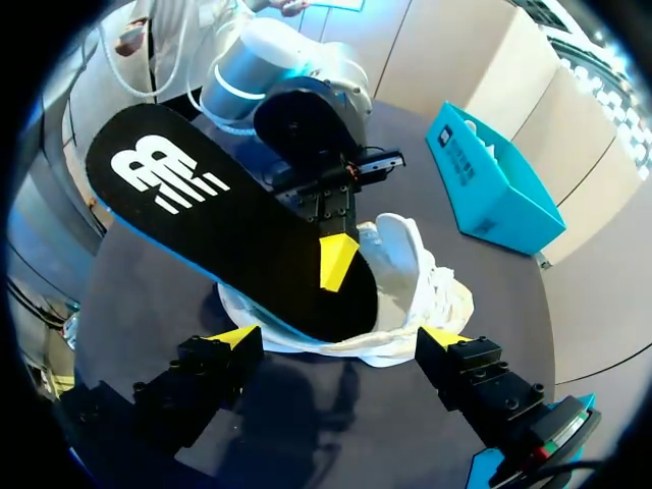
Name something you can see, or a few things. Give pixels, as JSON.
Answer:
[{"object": "shoe", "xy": [418, 289]}]

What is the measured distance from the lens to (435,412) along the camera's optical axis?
0.20m

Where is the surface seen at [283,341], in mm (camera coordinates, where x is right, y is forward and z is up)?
(-41, 142, -66)

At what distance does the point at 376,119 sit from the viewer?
0.53m

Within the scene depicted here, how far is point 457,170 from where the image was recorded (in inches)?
15.26

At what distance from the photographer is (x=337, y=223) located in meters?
0.15

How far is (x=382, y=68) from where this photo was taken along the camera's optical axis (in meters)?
1.20

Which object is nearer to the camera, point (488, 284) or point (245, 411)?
point (245, 411)

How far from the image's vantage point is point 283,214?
12.3cm

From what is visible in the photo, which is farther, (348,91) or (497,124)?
(497,124)

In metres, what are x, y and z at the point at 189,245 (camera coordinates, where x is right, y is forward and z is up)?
(-0.064, 0.075, 0.002)

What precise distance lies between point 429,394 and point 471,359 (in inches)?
8.63

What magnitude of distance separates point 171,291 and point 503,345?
0.51 m

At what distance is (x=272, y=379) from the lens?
191mm

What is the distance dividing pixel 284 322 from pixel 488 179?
0.38m

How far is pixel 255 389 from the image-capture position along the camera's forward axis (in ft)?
0.59

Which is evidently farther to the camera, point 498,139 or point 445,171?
point 498,139

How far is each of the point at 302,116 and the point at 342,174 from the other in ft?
0.18
